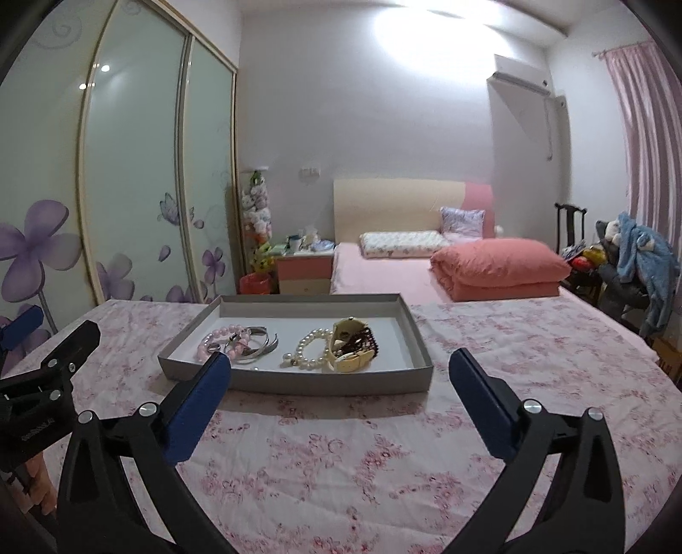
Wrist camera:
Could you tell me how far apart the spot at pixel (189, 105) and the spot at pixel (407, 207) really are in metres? approx. 1.87 m
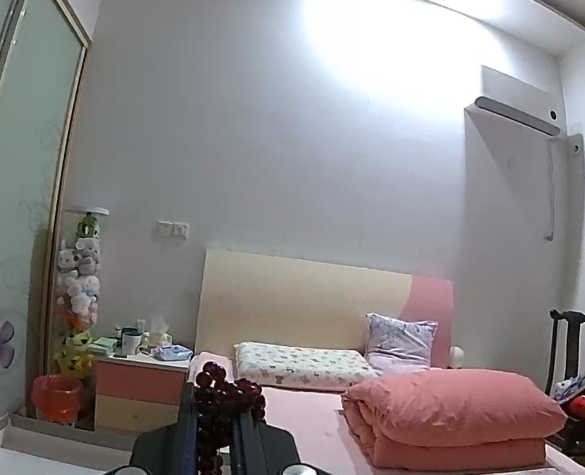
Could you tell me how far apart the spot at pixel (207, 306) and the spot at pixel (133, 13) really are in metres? approx. 1.91 m
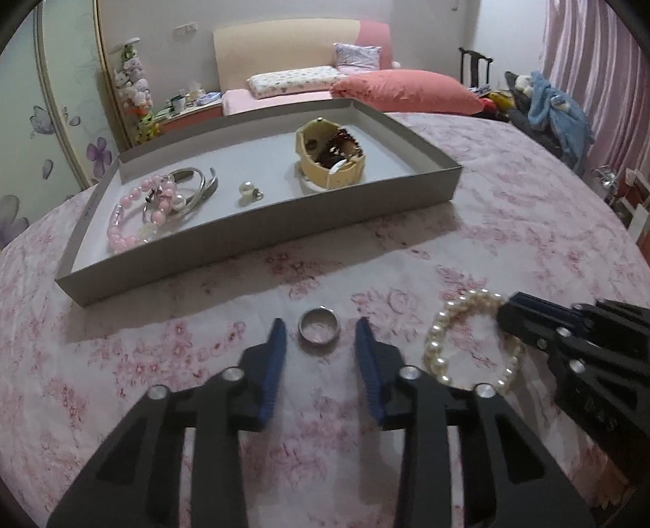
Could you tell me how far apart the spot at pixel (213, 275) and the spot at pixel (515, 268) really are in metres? approx. 0.21 m
